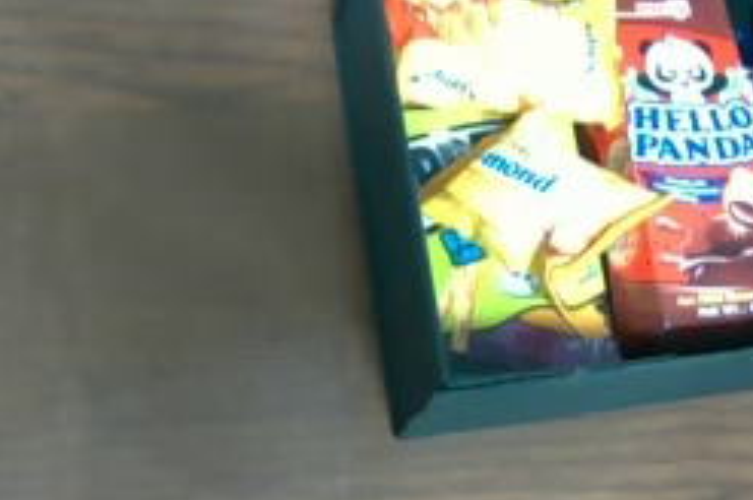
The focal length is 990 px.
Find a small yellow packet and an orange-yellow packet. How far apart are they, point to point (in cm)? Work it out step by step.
Small yellow packet: at (525, 196), depth ≈ 33.8 cm
Orange-yellow packet: at (498, 50), depth ≈ 36.0 cm
Gap in the image plane ≈ 5.6 cm
Depth gap = 36.0 − 33.8 = 2.2 cm
Straight-line distance = √(gap in the image plane² + depth gap²) = √(5.6² + 2.2²) = 6.0 cm
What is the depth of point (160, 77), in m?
0.401
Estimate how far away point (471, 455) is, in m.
0.374
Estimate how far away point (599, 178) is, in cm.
34.3
